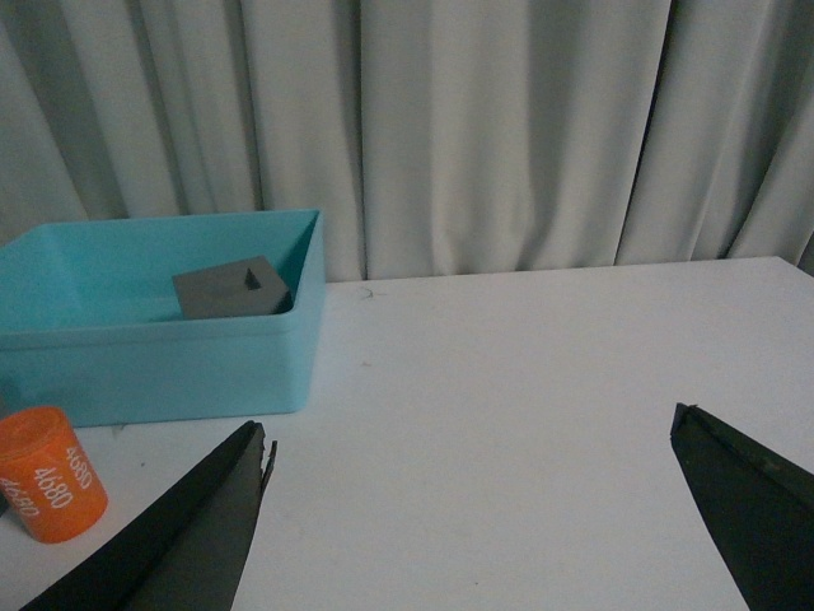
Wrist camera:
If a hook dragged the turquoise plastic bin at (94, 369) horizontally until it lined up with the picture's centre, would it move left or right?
right
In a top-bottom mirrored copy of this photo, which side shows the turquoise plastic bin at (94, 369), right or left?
left
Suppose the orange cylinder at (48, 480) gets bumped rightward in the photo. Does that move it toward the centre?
yes
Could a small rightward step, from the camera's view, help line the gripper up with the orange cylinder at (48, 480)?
no
